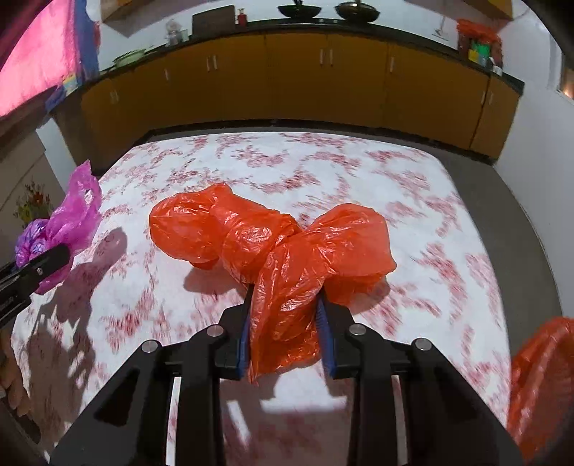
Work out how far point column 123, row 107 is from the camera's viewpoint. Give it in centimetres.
117.2 cm
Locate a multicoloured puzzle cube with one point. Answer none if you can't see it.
none
